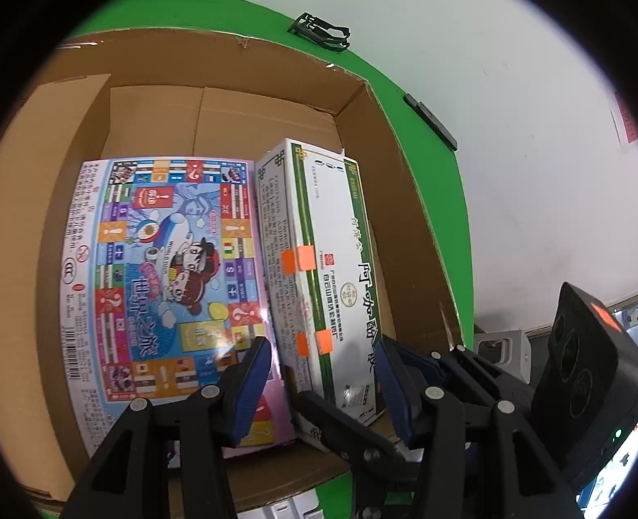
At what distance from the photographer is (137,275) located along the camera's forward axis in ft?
0.34

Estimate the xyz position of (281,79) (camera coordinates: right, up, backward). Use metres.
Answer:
(-0.041, 0.199, -0.226)

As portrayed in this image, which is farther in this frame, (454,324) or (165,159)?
(454,324)

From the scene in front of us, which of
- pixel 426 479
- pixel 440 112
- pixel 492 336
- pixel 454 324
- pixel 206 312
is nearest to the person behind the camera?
pixel 426 479

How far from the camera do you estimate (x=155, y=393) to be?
0.09m

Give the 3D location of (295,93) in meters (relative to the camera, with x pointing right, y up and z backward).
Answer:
(-0.027, 0.194, -0.249)

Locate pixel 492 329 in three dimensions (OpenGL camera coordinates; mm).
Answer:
(1341, -516, -1570)

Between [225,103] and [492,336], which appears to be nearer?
[225,103]

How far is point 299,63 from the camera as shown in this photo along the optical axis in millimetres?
209

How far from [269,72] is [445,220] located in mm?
349

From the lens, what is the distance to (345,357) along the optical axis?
0.419ft

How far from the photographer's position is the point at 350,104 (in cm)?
26.7

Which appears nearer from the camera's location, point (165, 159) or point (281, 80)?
point (165, 159)

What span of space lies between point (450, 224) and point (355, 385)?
36.6 centimetres

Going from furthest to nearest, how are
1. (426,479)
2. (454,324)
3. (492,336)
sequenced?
(492,336) > (454,324) > (426,479)

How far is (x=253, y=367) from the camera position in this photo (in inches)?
3.68

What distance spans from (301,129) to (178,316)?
0.23 meters

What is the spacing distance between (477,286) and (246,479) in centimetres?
147.3

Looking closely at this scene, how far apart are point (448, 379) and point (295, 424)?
0.292ft

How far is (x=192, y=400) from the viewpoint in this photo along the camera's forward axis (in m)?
0.07

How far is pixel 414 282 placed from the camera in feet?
0.67

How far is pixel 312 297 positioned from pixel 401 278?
4.70 inches

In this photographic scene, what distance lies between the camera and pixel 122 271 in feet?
0.33
